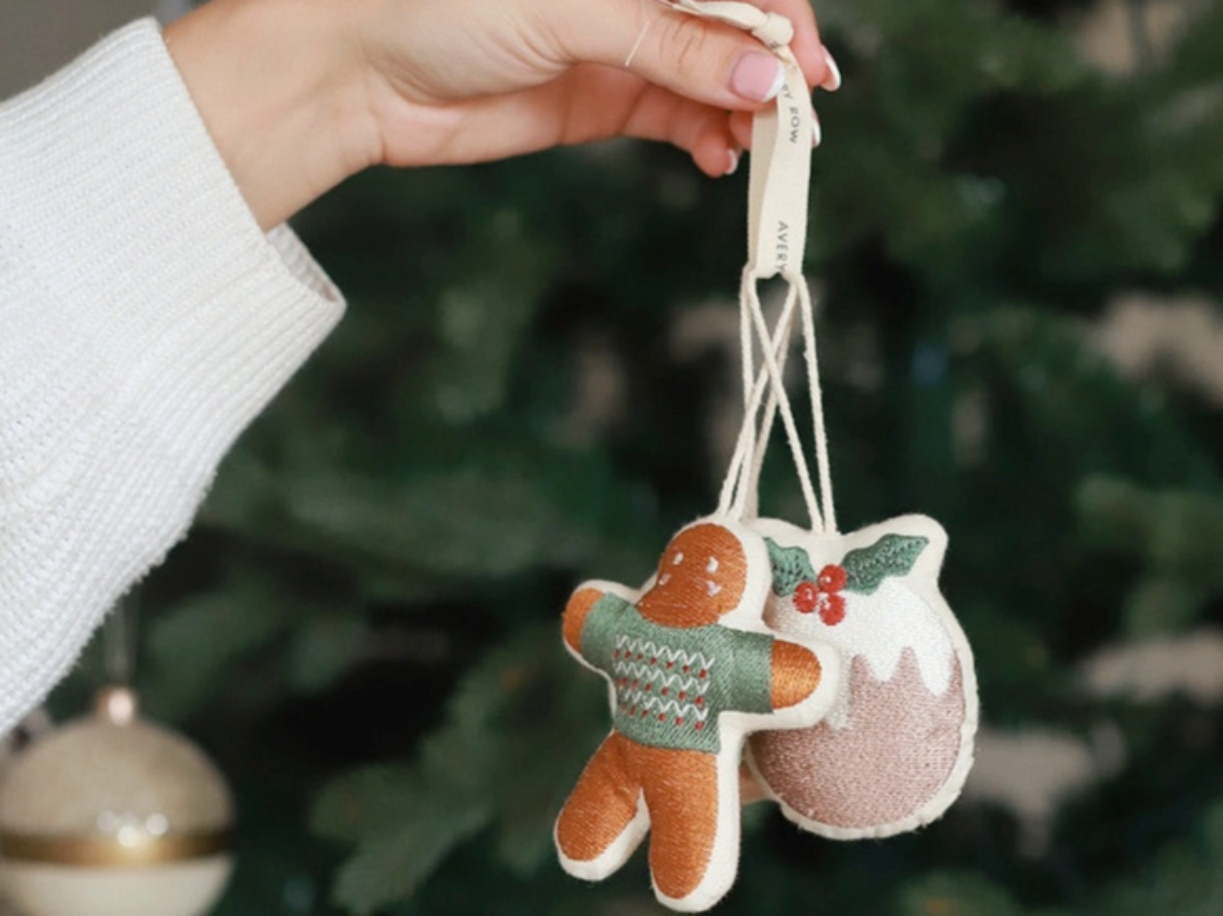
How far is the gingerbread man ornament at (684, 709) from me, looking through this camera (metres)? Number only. 0.621
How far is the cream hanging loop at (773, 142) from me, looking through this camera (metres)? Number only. 0.647
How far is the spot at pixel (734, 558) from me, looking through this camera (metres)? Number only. 0.623
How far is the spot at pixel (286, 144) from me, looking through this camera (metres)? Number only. 0.709
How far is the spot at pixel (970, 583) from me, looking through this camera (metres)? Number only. 0.916
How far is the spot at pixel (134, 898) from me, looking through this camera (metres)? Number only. 0.911
